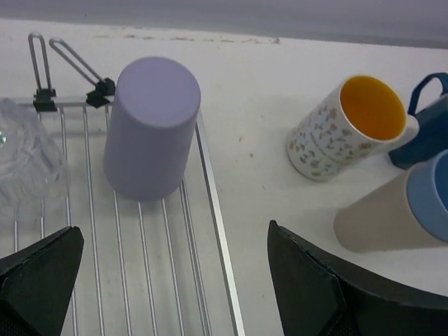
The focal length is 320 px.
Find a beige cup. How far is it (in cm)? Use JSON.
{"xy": [360, 121], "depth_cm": 39.7}
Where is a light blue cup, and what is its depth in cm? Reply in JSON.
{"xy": [426, 189], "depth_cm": 28.6}
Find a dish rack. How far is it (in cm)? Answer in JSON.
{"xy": [140, 328], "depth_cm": 33.5}
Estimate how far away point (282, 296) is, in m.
0.126
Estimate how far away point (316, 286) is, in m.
0.094
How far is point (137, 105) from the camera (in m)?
0.218
